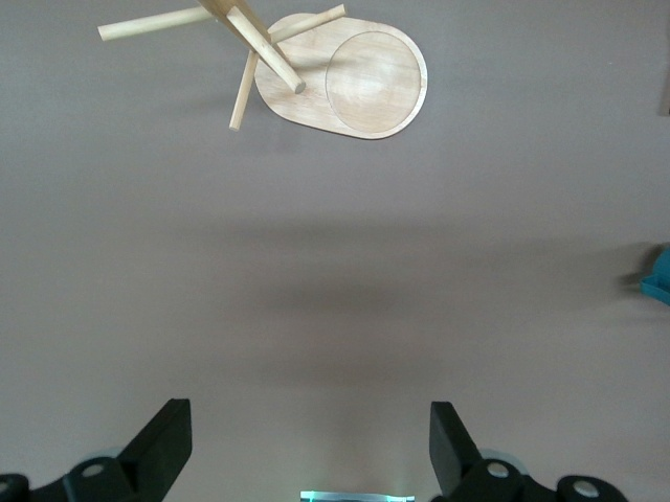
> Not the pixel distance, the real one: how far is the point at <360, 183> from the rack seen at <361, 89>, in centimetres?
11.8 cm
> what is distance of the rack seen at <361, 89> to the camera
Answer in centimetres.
50.8 cm
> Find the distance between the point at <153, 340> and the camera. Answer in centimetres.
61.6 cm
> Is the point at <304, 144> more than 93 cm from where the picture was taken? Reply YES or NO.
NO
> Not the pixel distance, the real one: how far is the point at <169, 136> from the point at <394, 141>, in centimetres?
29.6 cm
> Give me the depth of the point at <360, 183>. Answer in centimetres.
54.2 cm
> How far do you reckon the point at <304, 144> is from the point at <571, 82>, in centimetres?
34.3 cm
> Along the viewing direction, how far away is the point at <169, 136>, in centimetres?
53.3 cm
